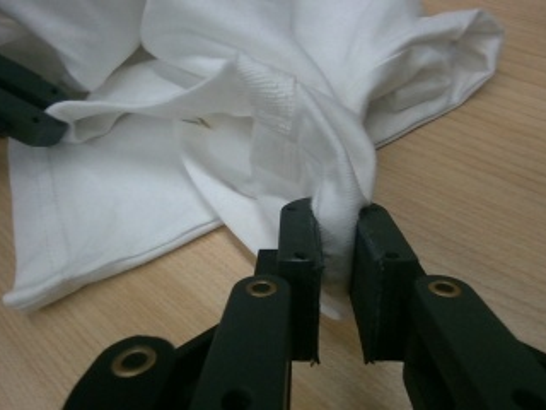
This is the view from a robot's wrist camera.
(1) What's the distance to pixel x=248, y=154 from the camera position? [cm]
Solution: ~14.7cm
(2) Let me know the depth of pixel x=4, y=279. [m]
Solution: ~0.157m
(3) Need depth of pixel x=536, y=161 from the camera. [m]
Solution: ~0.134m
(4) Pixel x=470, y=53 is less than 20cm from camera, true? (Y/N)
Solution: Y
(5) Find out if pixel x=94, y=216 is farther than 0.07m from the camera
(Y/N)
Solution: Y
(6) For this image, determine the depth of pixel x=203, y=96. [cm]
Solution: ~14.2cm
